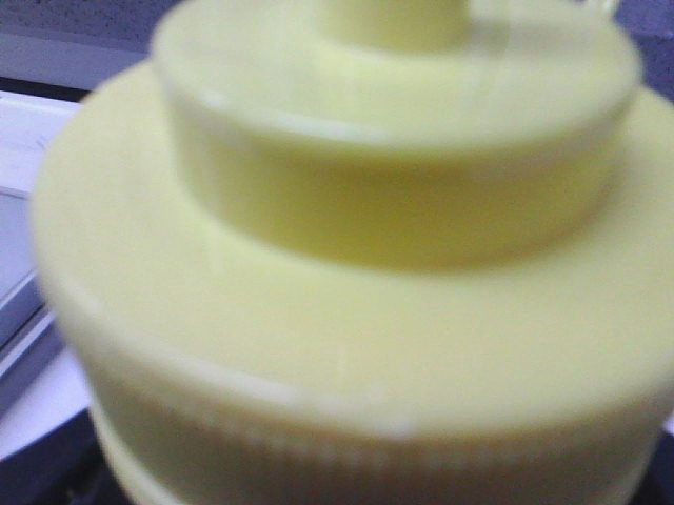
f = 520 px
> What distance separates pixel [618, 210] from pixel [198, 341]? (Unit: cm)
9.7 centimetres
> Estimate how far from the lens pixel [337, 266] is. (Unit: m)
0.117 metres
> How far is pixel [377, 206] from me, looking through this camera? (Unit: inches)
4.7 inches
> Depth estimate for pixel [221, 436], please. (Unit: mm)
91 millimetres
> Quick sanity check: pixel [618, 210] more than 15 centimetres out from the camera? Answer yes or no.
No
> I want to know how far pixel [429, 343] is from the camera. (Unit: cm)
9.7 centimetres
